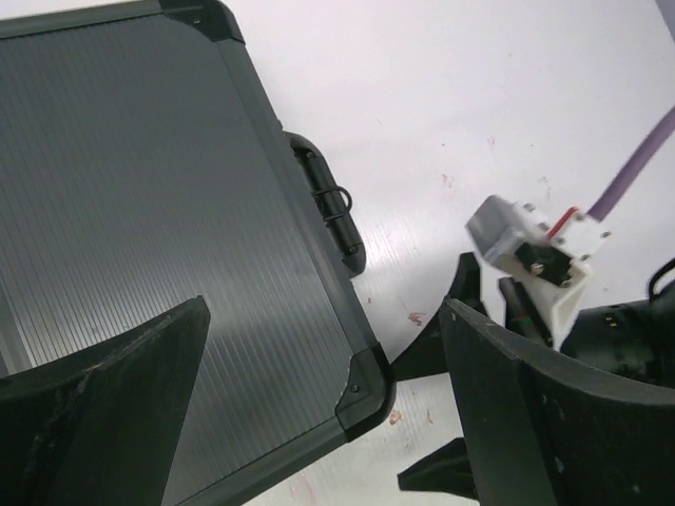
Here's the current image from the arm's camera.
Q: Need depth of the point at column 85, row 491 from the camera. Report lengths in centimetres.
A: Approx. 8.0 cm.
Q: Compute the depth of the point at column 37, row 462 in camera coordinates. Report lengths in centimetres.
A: Approx. 6.7 cm.
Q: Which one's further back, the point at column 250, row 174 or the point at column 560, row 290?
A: The point at column 250, row 174.
